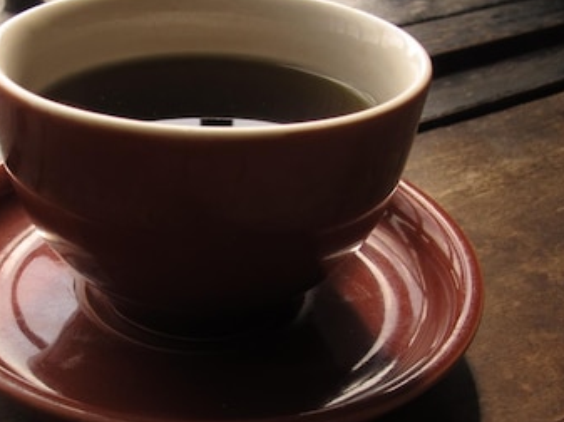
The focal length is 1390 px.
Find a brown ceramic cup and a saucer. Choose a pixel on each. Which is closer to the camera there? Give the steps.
Brown ceramic cup: at (203, 180), depth ≈ 30.8 cm
Saucer: at (216, 382), depth ≈ 34.3 cm
Depths: 30.8 < 34.3
Answer: brown ceramic cup
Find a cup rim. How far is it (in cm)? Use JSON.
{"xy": [184, 128], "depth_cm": 30.2}
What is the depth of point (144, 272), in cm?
33.0
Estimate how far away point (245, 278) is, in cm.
33.1
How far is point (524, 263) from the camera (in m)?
0.417
